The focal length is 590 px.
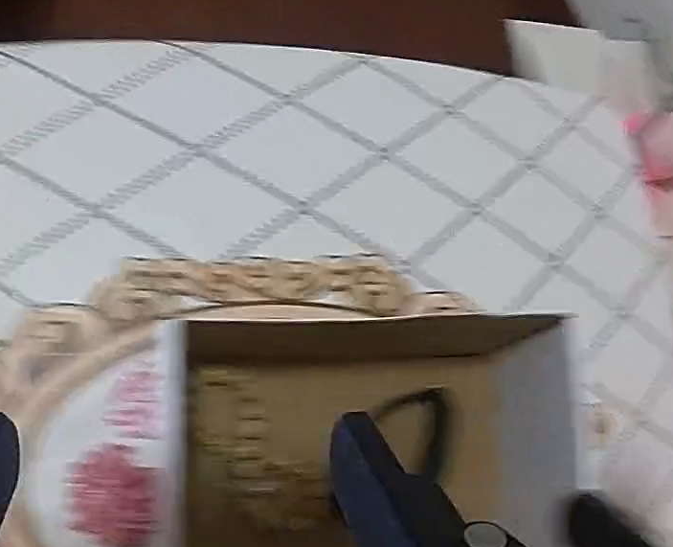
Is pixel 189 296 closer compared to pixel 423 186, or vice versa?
pixel 189 296

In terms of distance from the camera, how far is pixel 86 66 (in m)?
0.294

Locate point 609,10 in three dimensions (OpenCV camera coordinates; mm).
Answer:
(547, -471, 949)

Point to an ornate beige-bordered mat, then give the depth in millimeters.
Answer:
(13,373), 234 millimeters

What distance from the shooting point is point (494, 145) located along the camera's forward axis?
1.187 feet

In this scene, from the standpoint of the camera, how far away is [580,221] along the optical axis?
36.6 centimetres

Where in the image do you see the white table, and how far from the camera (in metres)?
(167, 152), 0.292 metres

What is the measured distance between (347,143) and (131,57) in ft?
0.434

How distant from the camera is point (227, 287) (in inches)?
11.00

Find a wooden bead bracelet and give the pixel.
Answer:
(253,459)

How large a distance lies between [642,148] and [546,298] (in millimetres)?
551

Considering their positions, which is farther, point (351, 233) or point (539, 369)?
point (351, 233)

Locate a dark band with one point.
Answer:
(415, 411)

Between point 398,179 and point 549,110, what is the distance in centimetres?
14.9

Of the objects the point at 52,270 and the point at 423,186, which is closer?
the point at 52,270

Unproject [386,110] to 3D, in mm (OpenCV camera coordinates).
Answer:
(33, -96, 344)

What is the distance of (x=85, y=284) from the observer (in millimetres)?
258

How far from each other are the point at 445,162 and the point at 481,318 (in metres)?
0.133

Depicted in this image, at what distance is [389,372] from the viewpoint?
289 millimetres

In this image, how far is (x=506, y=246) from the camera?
339 millimetres

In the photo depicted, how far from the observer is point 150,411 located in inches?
9.82
